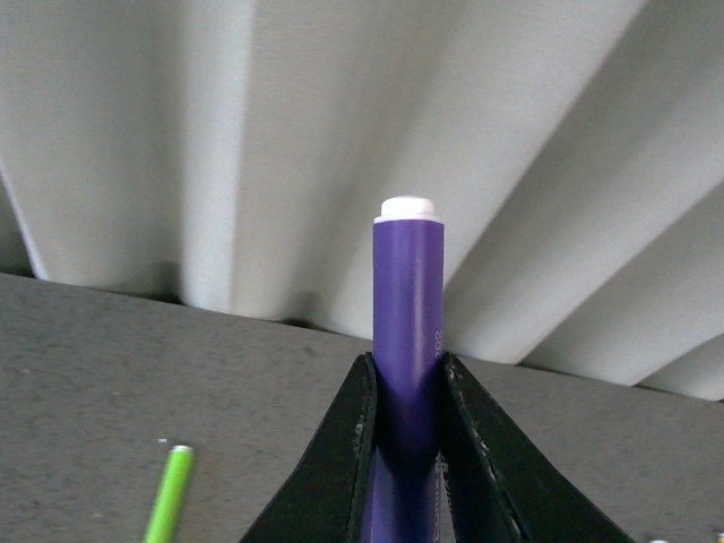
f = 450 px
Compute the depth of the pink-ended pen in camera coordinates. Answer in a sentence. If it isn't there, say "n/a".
n/a
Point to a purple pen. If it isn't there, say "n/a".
(408, 306)
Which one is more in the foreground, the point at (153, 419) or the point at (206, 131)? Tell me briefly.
Should be the point at (206, 131).
